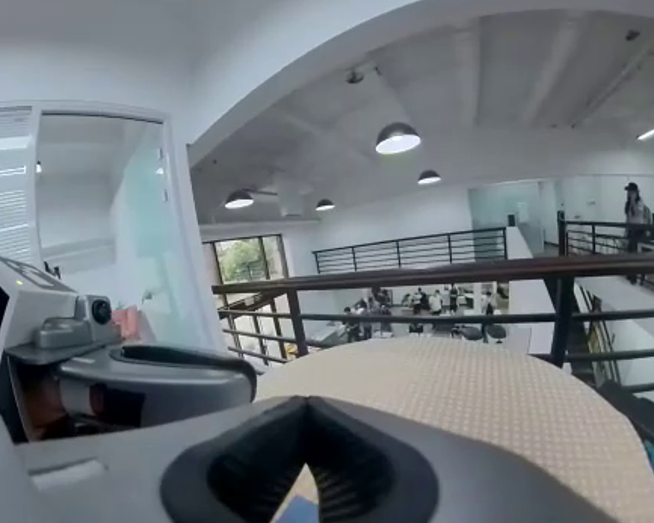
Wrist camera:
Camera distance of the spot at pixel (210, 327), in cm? Somewhere near 163 cm.
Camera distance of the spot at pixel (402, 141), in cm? Somewhere near 247 cm.
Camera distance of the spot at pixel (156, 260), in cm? Somewhere near 140 cm.
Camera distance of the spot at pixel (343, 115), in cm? Somewhere near 428 cm.
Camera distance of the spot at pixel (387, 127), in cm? Somewhere near 242 cm.
